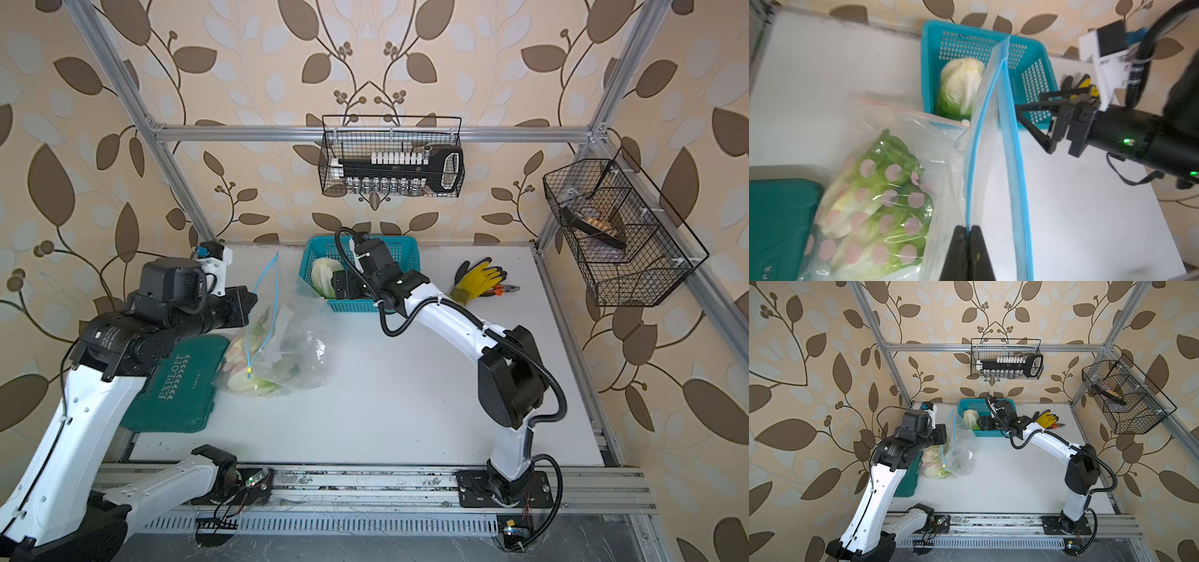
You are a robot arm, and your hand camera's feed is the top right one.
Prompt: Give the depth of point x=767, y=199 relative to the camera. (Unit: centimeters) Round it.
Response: It's about 29 centimeters away.

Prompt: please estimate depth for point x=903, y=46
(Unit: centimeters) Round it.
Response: It's roughly 51 centimeters from the lens.

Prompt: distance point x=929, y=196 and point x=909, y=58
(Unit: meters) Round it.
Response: The distance is about 0.37 meters.

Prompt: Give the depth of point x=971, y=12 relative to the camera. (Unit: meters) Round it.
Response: Point x=971, y=12 sits about 0.53 meters away.

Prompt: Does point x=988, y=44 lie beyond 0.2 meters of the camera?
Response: Yes.

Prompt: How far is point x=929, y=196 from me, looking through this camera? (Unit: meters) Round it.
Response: Roughly 0.32 meters from the viewpoint.

